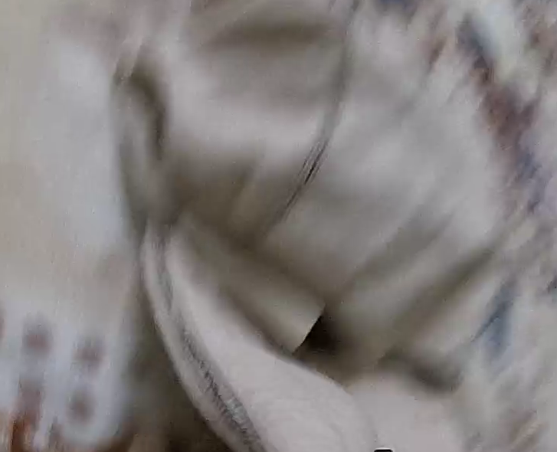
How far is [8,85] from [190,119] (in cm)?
8.4

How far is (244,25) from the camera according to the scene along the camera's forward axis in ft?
0.630

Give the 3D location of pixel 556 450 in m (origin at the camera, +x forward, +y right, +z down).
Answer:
(0.352, 0.267, 0.208)

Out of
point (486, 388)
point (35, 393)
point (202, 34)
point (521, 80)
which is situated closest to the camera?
point (35, 393)

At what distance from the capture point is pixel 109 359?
17.1 cm

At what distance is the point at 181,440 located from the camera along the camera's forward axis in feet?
0.581

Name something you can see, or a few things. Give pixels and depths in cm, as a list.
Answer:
- cream garment (311, 219): 18.4 cm

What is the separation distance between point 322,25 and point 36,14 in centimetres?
13.0

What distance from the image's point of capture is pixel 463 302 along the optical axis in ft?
0.732

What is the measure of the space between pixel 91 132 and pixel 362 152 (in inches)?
4.51

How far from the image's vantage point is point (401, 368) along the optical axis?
0.739ft

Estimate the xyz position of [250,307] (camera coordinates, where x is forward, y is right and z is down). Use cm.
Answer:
(18.5, -1.1, 3.2)

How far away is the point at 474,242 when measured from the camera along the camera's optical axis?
0.711 feet

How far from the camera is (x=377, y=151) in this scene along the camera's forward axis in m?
0.193

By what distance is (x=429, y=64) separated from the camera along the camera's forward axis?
0.345 meters

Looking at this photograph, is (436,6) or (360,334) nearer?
(360,334)

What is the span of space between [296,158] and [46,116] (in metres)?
0.107

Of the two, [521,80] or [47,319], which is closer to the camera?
[47,319]
